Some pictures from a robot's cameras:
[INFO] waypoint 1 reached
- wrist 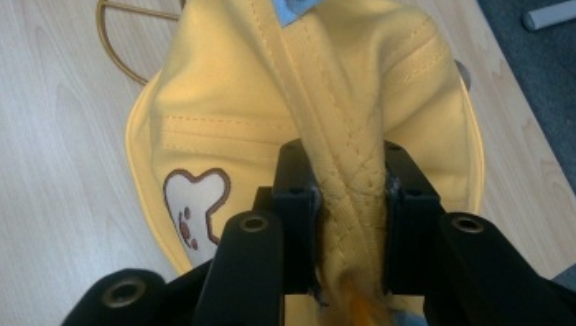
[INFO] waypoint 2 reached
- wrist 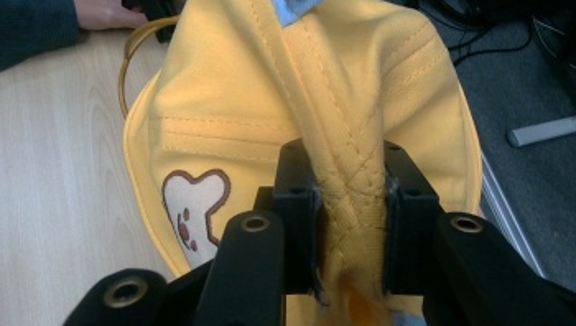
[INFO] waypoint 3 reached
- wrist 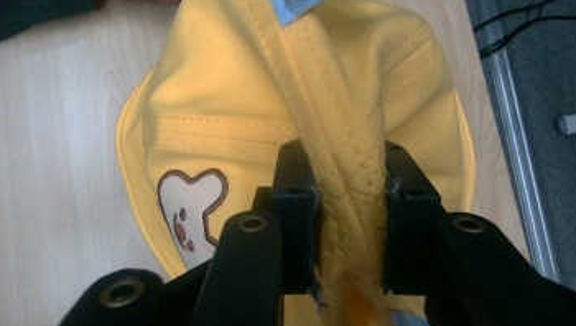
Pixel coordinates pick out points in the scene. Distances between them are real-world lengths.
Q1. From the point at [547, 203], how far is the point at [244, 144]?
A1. 56.0 inches

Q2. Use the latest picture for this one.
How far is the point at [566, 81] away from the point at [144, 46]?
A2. 59.2 inches

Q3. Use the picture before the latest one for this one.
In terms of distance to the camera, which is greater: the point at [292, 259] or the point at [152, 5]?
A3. the point at [152, 5]

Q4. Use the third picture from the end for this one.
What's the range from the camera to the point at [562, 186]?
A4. 16.2 inches

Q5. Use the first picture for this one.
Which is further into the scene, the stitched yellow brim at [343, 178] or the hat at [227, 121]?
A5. the hat

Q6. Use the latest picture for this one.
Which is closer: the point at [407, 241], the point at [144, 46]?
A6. the point at [407, 241]

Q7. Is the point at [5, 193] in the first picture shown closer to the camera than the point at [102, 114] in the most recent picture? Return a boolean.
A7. true

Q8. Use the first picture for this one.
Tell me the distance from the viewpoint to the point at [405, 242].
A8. 3.1 inches

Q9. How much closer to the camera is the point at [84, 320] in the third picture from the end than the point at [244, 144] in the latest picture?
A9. 2.6 inches

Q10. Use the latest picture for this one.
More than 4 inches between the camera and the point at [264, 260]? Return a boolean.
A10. false

